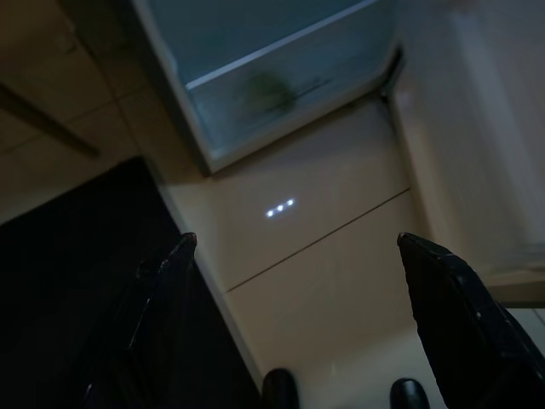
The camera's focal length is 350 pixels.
What's nearer the camera in this picture, the point at (249,392) or the point at (426,262)? -> The point at (426,262)
The point at (361,131) and the point at (236,302): which one is nearer to the camera? -> The point at (236,302)
I'd like the distance from the camera to the point at (82,114). Give it in centimetres. -> 84.7 centimeters
